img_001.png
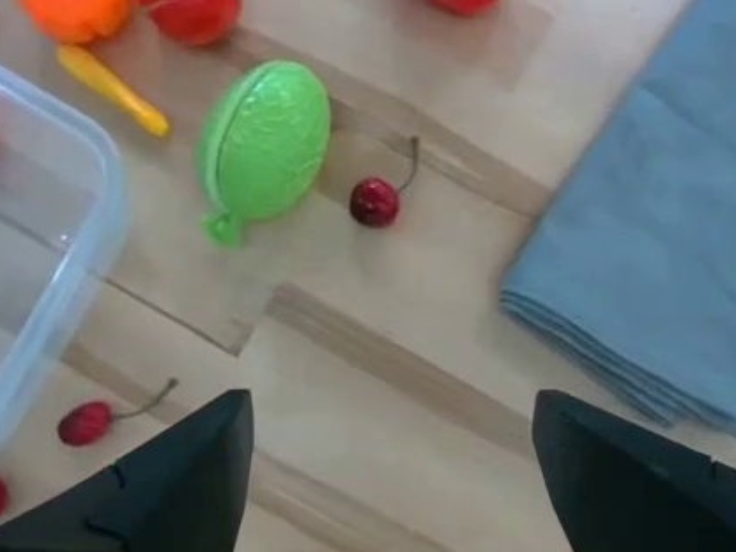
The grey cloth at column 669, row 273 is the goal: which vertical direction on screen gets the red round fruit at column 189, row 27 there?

Down

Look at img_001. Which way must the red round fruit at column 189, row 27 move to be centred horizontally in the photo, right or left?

Right

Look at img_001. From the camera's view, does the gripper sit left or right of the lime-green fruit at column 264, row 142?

Right

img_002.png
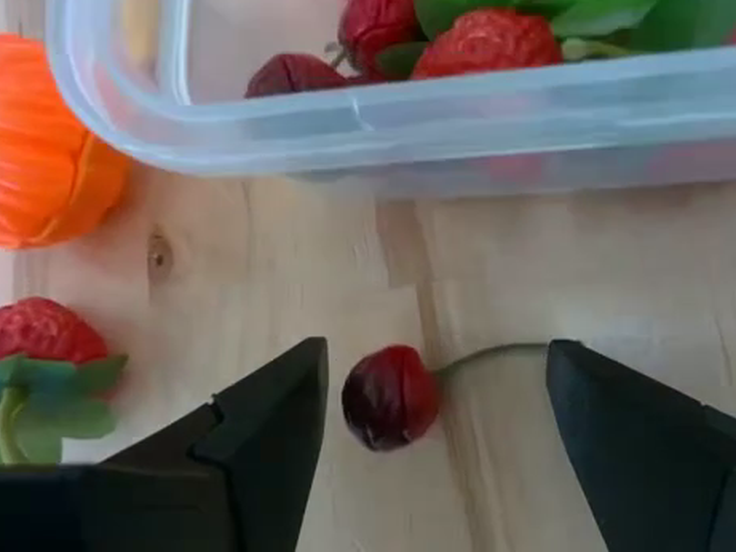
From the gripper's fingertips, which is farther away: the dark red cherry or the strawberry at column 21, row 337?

The strawberry

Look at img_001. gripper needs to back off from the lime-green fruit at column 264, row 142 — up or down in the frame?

Down

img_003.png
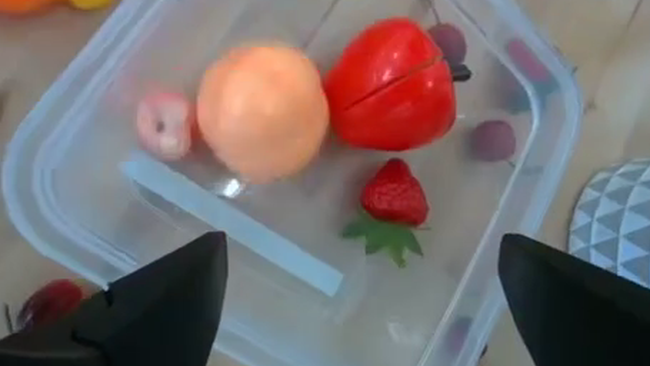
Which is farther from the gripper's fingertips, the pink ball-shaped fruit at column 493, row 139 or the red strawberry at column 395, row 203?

The pink ball-shaped fruit

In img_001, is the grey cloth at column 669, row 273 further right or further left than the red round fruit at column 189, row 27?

Right

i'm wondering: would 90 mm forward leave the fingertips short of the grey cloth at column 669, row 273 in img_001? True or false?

True

